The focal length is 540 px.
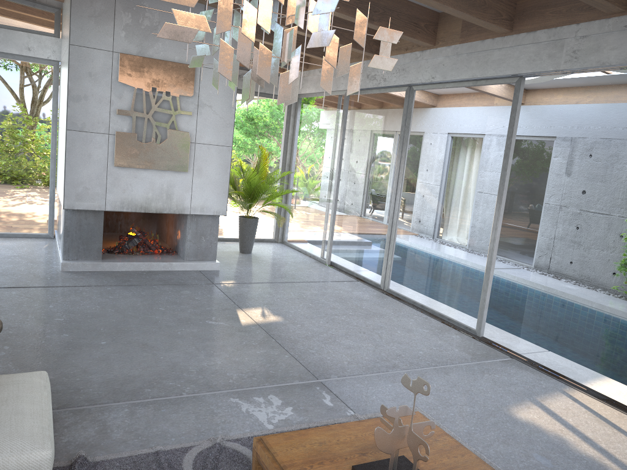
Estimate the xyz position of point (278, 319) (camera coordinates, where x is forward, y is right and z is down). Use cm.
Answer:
(572, -36, 89)

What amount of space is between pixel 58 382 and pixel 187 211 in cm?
365

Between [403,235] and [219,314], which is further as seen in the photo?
[403,235]

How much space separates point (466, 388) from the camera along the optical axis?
4469 millimetres

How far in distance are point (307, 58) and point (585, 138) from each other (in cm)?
498

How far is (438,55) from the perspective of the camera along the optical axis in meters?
6.31

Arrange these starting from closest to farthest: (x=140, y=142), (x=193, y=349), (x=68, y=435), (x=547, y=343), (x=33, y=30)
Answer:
1. (x=68, y=435)
2. (x=193, y=349)
3. (x=547, y=343)
4. (x=140, y=142)
5. (x=33, y=30)

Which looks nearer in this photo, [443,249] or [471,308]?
[471,308]

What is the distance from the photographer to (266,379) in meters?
4.23

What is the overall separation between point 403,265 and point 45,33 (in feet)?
20.1

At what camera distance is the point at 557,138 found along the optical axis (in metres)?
9.85

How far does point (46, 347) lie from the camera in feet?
14.3

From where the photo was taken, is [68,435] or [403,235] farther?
[403,235]

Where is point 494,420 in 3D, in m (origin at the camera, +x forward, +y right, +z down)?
(3.95, 1.32, 1.35)

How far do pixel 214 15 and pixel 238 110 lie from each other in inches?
104

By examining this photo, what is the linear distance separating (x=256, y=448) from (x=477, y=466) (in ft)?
3.60

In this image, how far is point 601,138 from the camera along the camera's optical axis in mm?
9095

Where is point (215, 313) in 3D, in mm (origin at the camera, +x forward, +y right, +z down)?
(5674, -1027, 822)

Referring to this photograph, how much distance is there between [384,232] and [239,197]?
3339 millimetres

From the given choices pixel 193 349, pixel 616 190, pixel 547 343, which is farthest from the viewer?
pixel 616 190

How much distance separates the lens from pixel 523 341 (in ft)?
19.2

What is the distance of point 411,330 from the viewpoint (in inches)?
230
